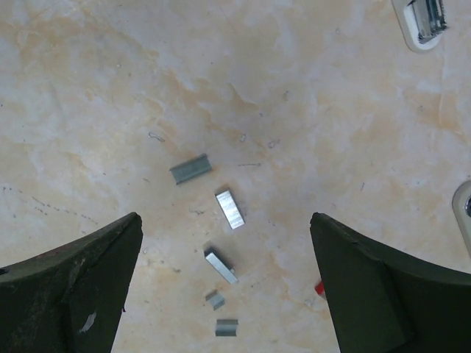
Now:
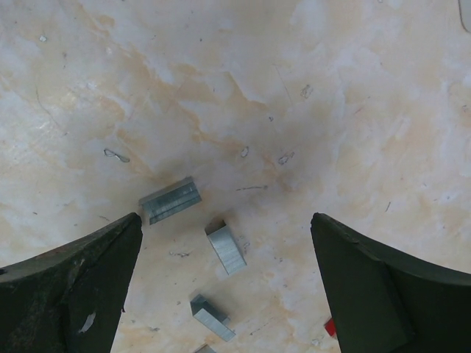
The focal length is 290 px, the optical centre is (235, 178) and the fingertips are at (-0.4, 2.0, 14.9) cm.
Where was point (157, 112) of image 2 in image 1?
[183, 109]
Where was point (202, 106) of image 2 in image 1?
[212, 105]
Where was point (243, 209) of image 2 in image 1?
[242, 180]
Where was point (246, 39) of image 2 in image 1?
[242, 61]
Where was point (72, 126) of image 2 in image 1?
[130, 118]
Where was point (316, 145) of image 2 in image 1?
[297, 134]
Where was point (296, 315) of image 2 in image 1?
[289, 274]
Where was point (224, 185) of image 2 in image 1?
[228, 161]
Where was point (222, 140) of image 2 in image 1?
[226, 128]
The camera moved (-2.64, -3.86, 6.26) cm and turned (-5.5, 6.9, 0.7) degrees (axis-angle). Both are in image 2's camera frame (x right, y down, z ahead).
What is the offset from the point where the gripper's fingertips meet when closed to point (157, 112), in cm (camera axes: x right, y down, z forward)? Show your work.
In image 1: (183, 109)
Lens distortion: small
With the camera's turn undone = (183, 109) rotated by (5.5, -6.9, -0.7) degrees = (143, 77)
Shift in y = 77 − 112 = -35 px
Pixels from centre = 77 − 178 = -101 px
Depth = (focal length × move down − pixels from centre × move ahead) / shift = (290 × (-3.86) − (-101) × 6.26) / (-35) = (-1119.4 − (-632.26)) / (-35) = -487.14 / (-35) = 13.9 cm
Right of the camera = (x − centre x) × depth / focal length = (157 − 235) × 13.9 / 290 = -3.7 cm
Down from the camera = (y − centre y) × depth / focal length = (112 − 178) × 13.9 / 290 = -3.2 cm
From the fingertips = (right, down, depth) − fingertips = (-3.7, -3.2, 13.9) − (-0.4, 2.0, 14.9) = (-3.3, -5.2, -1.0) cm
Would closing now pinch that exact spot? no
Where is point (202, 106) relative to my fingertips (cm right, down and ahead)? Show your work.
In image 1: (212, 105)
Lens distortion: small
With the camera's turn undone = (212, 105) rotated by (5.5, -6.9, -0.7) degrees = (174, 73)
Shift in y = 73 − 106 = -33 px
Pixels from centre = 73 − 178 = -105 px
Depth = (focal length × move down − pixels from centre × move ahead) / shift = (290 × (-3.86) − (-105) × 6.26) / (-33) = (-1119.4 − (-657.3)) / (-33) = -462.1 / (-33) = 14.0 cm
Right of the camera = (x − centre x) × depth / focal length = (202 − 235) × 14.0 / 290 = -1.6 cm
Down from the camera = (y − centre y) × depth / focal length = (106 − 178) × 14.0 / 290 = -3.5 cm
From the fingertips = (right, down, depth) − fingertips = (-1.6, -3.5, 14.0) − (-0.4, 2.0, 14.9) = (-1.2, -5.5, -0.9) cm
Would closing now pinch that exact spot? no
